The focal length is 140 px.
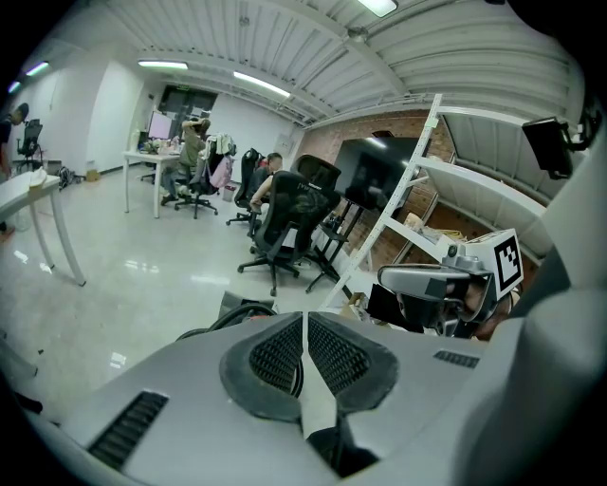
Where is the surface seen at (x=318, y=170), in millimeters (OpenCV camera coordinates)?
(91, -445, 843)

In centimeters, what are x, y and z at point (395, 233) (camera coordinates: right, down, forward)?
(97.4, -8.7, 136.4)

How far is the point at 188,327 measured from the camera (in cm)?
68.7

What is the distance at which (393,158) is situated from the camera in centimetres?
100.5

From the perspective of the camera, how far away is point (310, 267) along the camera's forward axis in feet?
6.351

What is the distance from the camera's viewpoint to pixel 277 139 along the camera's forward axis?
398.2cm

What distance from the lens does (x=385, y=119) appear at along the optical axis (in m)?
1.569

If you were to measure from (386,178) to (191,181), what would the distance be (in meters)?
2.258

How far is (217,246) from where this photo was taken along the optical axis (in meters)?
1.494

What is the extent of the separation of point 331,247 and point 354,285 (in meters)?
0.683

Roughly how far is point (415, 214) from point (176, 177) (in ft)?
9.667

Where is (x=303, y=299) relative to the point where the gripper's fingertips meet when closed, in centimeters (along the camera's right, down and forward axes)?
(-1.5, 52.7, 125.9)

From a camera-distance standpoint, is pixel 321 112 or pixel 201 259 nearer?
pixel 201 259

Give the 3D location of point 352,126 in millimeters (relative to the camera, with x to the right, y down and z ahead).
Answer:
(906, -2141, 2185)

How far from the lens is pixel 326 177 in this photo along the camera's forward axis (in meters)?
0.871

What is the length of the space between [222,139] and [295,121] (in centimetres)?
334.5

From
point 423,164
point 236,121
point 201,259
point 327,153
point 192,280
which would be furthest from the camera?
point 236,121

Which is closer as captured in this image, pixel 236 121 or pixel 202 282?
pixel 202 282

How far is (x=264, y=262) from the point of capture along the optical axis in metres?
1.428

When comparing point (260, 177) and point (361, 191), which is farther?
point (260, 177)

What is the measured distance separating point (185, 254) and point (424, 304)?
65.64 inches

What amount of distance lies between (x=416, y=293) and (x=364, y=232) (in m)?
1.714

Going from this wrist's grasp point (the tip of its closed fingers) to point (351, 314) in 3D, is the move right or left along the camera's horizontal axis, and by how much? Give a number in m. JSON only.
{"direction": "right", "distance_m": 0.354}

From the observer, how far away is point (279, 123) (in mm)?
3764

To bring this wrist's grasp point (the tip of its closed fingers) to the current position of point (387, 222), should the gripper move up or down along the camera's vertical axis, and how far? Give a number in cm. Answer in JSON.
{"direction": "up", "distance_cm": 17.0}

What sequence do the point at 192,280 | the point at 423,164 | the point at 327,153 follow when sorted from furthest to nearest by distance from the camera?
the point at 327,153 → the point at 192,280 → the point at 423,164

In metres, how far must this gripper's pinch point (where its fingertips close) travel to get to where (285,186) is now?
0.892
